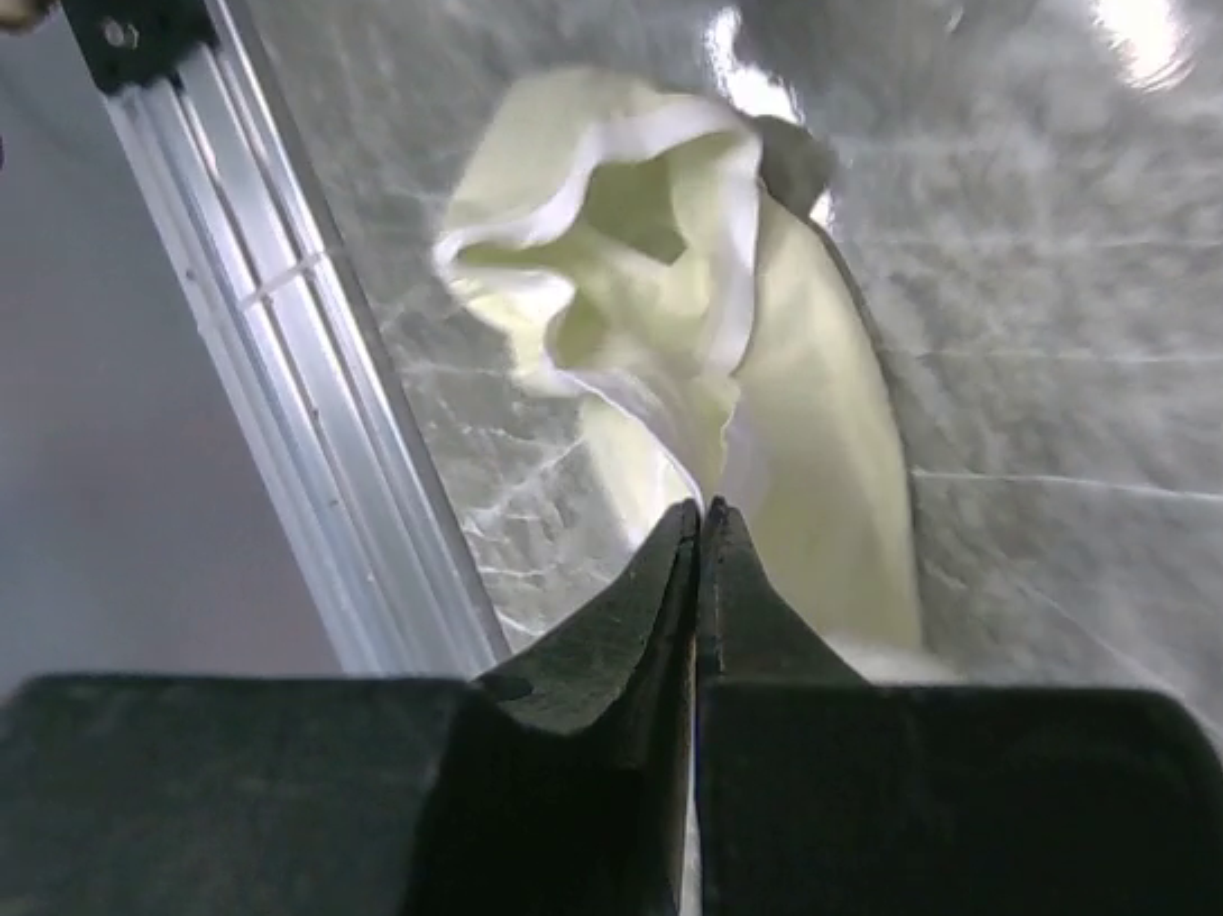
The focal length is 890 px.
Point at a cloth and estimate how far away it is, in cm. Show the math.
Location: (651, 286)
Endpoints: (514, 88), (917, 642)
Apparent size = √((917 - 514)² + (642 - 88)²) = 685 px
True size ≈ 23.1 cm
Depth = focal length · true size / apparent size = 890 · 23.1 / 685 = 30.0 cm
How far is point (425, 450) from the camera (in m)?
0.37
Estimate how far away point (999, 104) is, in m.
0.26
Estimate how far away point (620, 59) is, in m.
0.30
